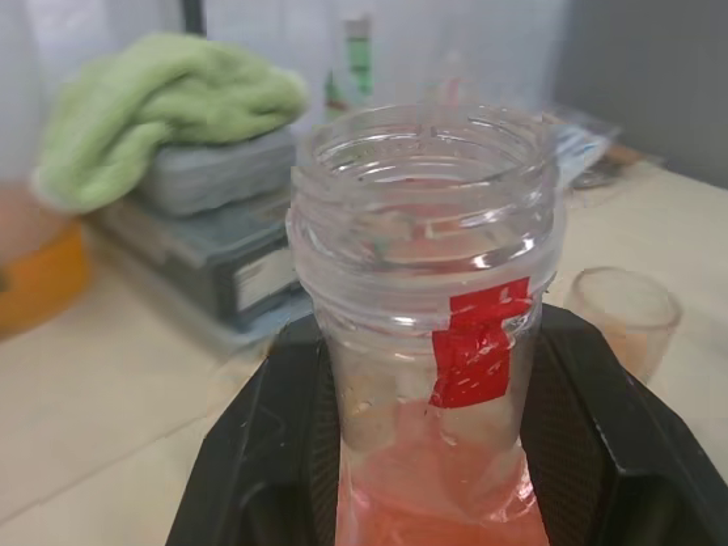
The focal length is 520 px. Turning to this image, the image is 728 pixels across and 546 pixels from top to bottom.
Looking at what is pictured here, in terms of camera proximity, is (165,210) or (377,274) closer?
(377,274)

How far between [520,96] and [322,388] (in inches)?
18.82

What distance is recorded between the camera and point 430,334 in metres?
0.07

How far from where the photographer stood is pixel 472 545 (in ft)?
0.30

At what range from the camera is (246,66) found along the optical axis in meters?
0.40

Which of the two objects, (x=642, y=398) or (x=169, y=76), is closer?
(x=642, y=398)

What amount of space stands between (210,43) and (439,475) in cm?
36.2

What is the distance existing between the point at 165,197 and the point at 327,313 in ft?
1.06

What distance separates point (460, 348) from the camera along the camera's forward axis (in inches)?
2.68

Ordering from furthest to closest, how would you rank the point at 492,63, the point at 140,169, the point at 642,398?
the point at 492,63 → the point at 140,169 → the point at 642,398

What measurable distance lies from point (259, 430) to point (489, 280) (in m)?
0.03

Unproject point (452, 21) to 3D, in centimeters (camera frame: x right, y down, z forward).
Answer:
(7.4, -21.1, 42.8)

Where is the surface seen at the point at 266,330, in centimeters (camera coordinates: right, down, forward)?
(-7.0, 4.1, 37.4)

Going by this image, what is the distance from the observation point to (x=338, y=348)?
73 mm

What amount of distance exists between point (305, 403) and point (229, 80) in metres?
0.36

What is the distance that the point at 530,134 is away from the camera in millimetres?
75

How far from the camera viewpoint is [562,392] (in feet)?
0.21

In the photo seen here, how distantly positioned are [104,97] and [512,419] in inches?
13.42

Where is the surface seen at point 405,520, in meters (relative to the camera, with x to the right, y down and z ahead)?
(0.007, 0.043, 0.090)

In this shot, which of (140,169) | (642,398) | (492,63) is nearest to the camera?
(642,398)

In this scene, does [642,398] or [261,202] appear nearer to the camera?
[642,398]

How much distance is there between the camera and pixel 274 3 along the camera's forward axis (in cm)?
76.0

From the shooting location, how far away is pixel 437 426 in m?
0.08
